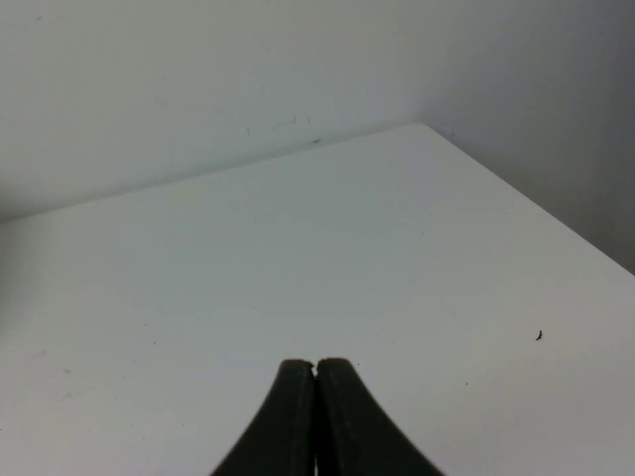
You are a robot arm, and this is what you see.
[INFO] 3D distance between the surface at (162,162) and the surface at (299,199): 14.7 cm
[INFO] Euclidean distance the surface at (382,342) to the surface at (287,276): 9.8 cm
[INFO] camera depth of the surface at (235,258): 44.9 cm
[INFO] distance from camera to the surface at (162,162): 56.6 cm
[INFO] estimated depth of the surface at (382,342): 35.1 cm
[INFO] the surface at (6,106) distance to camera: 50.2 cm
